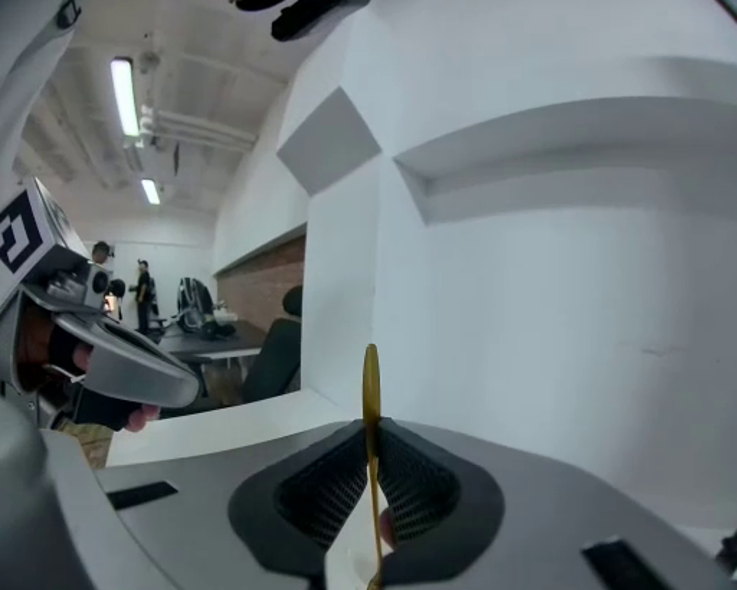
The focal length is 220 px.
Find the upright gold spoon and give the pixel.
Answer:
(372, 389)

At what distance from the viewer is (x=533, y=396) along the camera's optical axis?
0.370m

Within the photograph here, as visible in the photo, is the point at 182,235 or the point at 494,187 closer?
the point at 494,187

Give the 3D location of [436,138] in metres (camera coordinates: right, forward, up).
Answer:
(0.148, 0.416, 0.346)

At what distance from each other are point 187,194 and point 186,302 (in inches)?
153.56

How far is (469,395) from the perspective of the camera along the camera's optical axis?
1.570 ft

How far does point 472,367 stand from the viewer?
0.481 m

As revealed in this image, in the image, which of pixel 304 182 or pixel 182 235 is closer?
pixel 304 182

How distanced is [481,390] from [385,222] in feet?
1.517

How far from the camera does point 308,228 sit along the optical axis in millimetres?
764

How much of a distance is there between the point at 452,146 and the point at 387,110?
20.7cm

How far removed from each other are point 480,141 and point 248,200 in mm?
2150

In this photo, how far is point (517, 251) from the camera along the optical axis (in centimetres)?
41.9

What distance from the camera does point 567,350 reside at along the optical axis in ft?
1.084

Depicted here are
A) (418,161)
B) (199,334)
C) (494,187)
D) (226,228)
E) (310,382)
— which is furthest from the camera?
(226,228)

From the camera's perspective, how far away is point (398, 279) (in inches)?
21.24

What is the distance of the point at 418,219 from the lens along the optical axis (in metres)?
0.578

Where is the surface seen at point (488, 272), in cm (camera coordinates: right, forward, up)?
(27.8, 46.7, 5.4)
